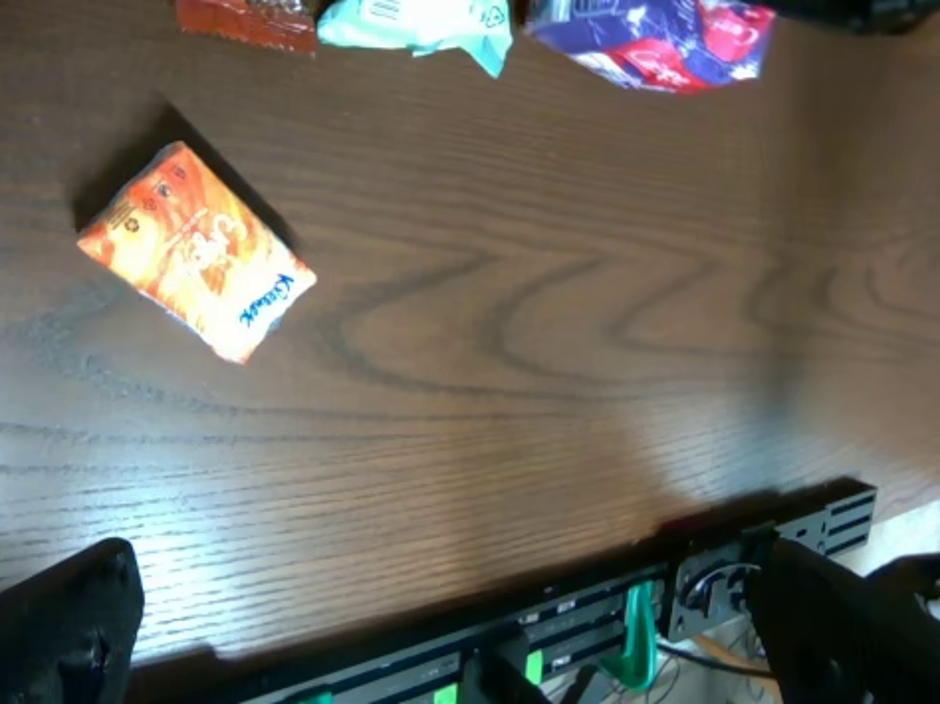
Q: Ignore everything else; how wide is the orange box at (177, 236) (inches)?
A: 1.9 in or so.
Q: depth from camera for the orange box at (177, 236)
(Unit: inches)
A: About 9.2 in.
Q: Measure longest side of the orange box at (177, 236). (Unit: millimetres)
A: Approximately 73 mm.
